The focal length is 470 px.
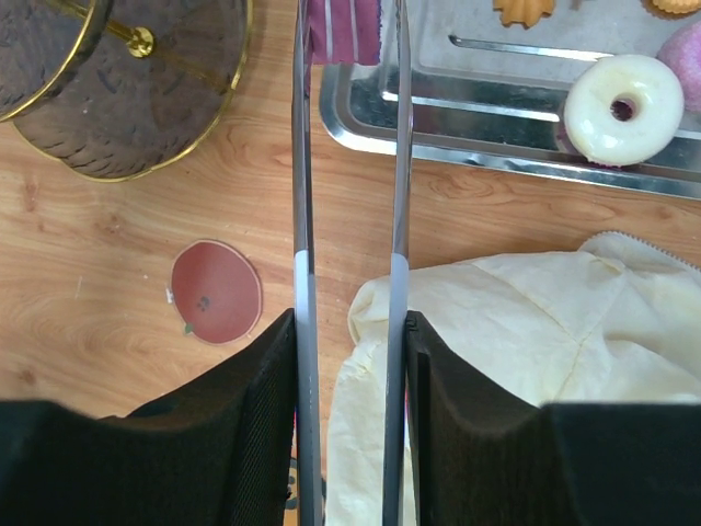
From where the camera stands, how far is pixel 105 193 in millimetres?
420

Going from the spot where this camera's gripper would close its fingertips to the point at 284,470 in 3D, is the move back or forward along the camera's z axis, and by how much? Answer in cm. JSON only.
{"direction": "back", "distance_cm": 3.4}

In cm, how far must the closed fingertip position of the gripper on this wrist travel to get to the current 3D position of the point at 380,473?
15.5

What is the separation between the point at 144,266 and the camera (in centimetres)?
41.5

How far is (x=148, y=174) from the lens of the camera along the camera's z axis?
0.41 metres

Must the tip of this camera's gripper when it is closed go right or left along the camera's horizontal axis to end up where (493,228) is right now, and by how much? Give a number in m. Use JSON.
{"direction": "right", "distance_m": 0.102}

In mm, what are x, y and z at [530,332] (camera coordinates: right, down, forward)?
(100, 38, 255)

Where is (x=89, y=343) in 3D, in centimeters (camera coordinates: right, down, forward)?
(-23.4, 7.2, 43.4)

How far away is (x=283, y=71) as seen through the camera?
37.1cm

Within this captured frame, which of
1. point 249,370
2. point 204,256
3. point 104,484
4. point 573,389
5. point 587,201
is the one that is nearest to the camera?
point 104,484

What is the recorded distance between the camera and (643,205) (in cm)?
31.0

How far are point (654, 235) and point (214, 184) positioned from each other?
1.092ft

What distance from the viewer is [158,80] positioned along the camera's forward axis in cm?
39.7

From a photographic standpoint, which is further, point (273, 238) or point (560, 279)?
point (273, 238)

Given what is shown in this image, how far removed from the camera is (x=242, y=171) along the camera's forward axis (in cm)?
38.5

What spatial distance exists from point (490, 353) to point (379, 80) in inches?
8.49

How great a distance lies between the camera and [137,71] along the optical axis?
1.319ft

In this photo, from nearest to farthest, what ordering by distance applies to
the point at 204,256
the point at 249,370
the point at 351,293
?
the point at 249,370 < the point at 351,293 < the point at 204,256

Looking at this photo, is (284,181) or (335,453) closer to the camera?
(335,453)

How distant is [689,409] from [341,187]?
340mm

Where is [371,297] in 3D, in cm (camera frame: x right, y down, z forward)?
(1.4, 2.2, 30.8)

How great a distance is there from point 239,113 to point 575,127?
25.2cm

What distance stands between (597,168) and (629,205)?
3.5cm

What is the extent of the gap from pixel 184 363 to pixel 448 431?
0.38m

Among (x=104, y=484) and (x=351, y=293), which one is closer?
(x=104, y=484)

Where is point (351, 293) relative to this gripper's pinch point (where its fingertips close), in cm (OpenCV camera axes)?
(-0.1, 0.5, 21.8)

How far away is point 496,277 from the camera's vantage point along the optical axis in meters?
0.29
